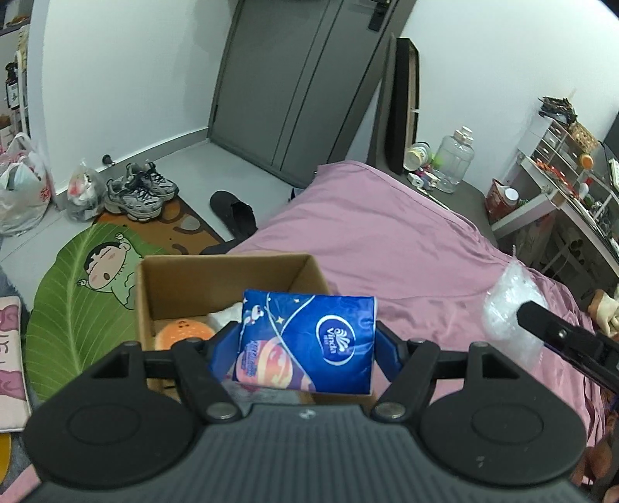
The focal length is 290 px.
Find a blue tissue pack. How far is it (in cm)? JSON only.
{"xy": [308, 343], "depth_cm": 12.2}
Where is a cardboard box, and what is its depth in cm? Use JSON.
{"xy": [192, 287], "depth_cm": 23.8}
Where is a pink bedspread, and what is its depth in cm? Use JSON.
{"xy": [379, 240], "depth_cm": 47.9}
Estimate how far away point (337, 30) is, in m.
0.904
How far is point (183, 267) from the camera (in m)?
0.218
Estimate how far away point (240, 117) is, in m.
1.342
